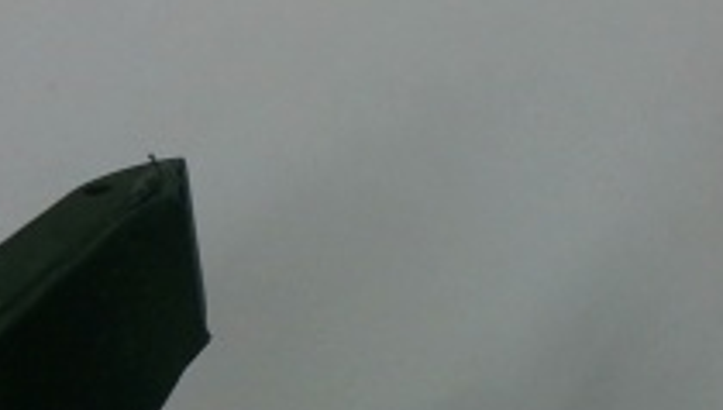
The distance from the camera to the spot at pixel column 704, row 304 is 17.7cm.
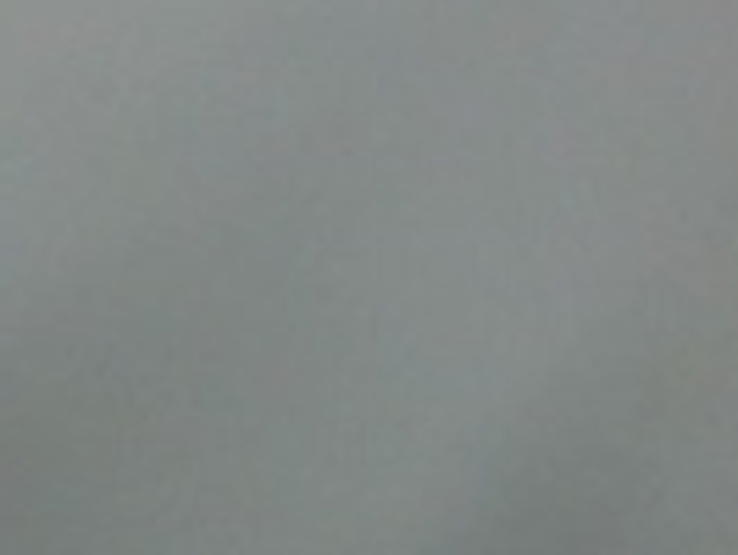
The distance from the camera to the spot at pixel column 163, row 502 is 18.9cm.
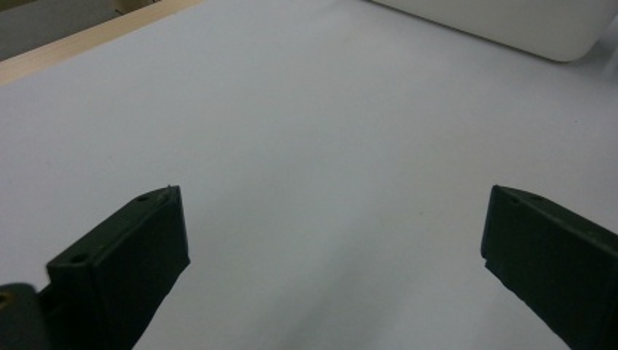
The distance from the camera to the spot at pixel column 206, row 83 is 28.7cm.
